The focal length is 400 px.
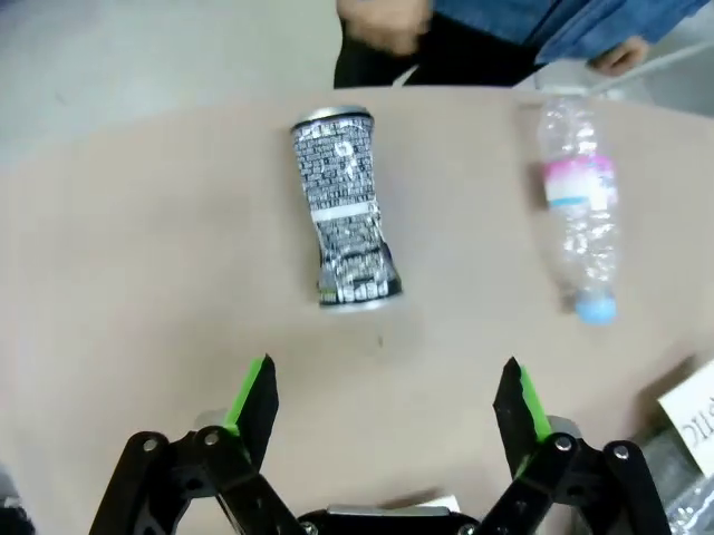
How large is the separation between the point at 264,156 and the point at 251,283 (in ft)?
0.273

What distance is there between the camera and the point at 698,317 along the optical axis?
1.134ft

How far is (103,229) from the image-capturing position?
232mm

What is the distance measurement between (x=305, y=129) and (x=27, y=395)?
27.6 cm

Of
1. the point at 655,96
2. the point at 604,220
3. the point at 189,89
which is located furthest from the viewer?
the point at 655,96

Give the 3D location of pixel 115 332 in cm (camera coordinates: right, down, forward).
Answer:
(-16.1, 4.0, 23.5)

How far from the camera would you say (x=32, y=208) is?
0.220 meters

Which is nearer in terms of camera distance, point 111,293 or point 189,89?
point 111,293

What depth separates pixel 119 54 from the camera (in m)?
0.980

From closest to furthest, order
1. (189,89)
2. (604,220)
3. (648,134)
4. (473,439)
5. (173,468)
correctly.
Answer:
1. (173,468)
2. (604,220)
3. (473,439)
4. (648,134)
5. (189,89)

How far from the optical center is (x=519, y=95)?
290mm

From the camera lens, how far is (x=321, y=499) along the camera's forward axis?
265mm

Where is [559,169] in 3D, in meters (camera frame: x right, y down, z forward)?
(0.146, -0.075, 0.260)

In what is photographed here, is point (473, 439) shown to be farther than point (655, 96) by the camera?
No

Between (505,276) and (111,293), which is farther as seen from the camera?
(505,276)

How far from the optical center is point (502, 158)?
0.287 m

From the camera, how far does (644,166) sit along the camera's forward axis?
321 mm

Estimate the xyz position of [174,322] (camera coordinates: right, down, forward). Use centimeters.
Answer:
(-11.8, 3.2, 24.3)

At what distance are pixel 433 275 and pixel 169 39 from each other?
3.978 ft

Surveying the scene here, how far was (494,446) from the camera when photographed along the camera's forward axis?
0.955ft

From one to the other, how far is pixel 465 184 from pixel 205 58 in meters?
1.094

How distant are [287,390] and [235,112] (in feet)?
0.621

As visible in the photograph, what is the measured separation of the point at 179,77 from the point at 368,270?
112.8 centimetres
